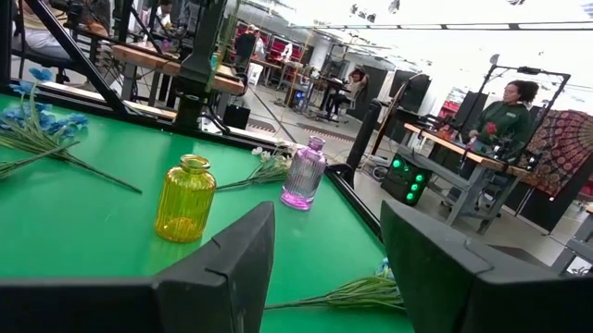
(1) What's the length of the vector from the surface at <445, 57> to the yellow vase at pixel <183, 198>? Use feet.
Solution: 18.6
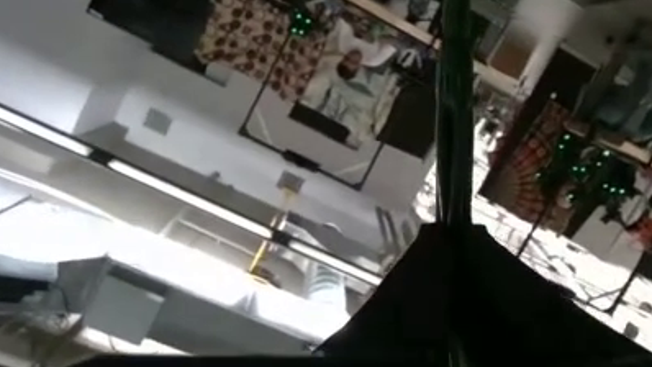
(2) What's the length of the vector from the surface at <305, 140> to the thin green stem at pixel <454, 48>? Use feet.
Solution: 13.2
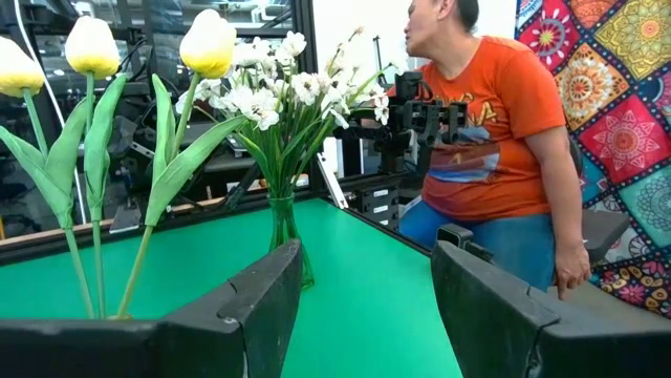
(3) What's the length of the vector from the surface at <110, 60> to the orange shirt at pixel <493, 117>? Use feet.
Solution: 2.4
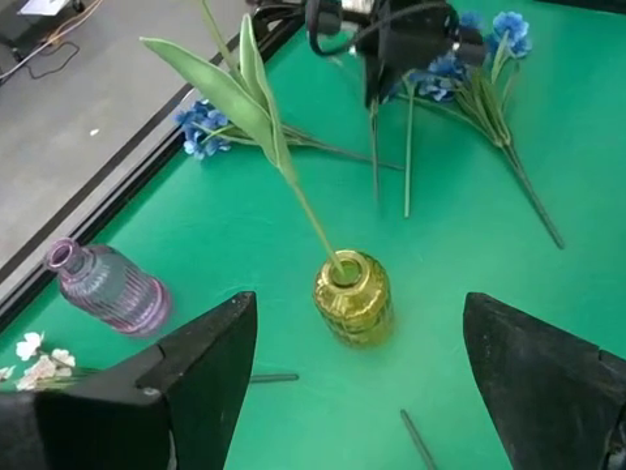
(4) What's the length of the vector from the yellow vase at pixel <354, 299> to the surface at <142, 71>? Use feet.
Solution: 7.3
